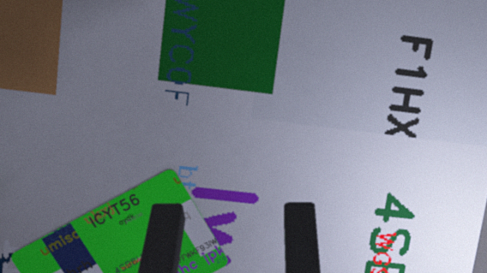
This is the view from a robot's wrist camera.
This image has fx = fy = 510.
(1) Is the card at (115, 246) further left than the gripper is? (Y/N)
Solution: Y
(2) Pixel (174, 193) closer than 0.05 metres to the fingertips? (Y/N)
Solution: N
(3) Which way should I jog the tool to line it up with pixel (148, 2), left or right?
Solution: left
(4) Where does pixel (47, 38) sit laterally compared with the fingertips in m?
Solution: left by 0.087 metres
(5) What is the projected distance from the fingertips to the card at (115, 246) along the approach direction in m?
Solution: 0.051 metres
